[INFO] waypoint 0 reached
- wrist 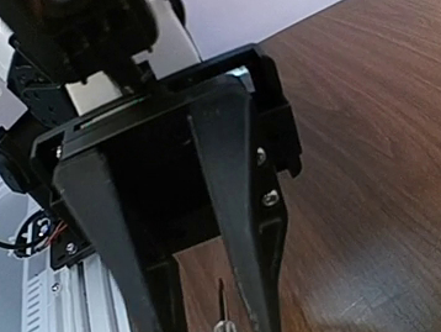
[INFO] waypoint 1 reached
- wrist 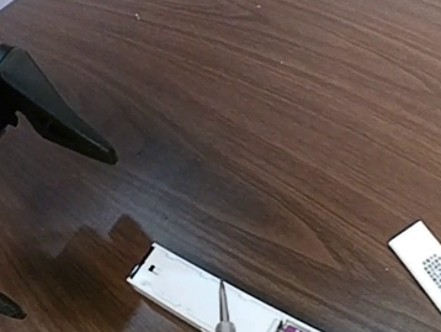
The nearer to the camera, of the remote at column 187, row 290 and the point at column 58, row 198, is the remote at column 187, row 290.
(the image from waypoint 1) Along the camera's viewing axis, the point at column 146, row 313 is 24.8cm out.
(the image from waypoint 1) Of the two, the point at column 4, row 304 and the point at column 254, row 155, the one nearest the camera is the point at column 4, row 304.
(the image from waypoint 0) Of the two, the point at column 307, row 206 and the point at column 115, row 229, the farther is the point at column 307, row 206.
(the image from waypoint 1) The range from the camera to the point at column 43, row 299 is 26.3cm.
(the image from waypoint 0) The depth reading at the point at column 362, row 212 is 31.9cm.
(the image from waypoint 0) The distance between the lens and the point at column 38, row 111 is 26.9cm.
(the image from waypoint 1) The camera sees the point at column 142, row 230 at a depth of 28.6cm.
